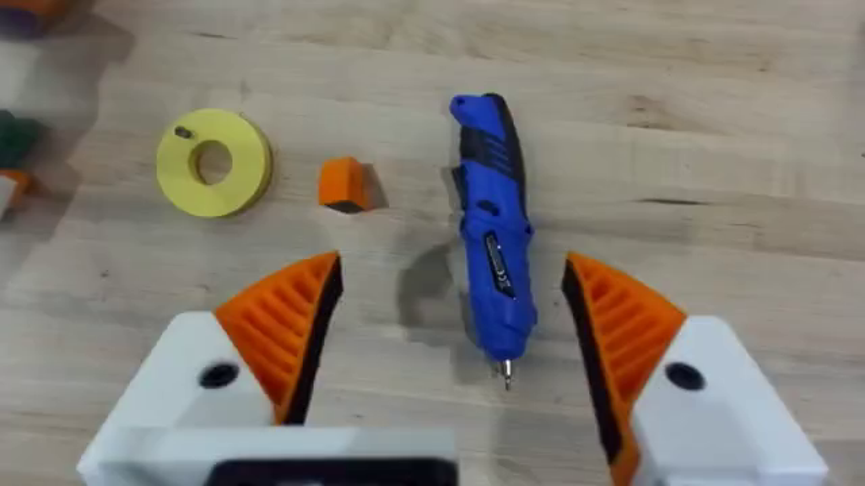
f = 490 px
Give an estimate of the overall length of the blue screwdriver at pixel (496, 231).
8.0 in.
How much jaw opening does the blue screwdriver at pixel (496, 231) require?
2.0 in or so.
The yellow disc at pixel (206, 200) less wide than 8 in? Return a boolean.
True
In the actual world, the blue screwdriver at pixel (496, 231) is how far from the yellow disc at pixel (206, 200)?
My estimate is 9.3 in.
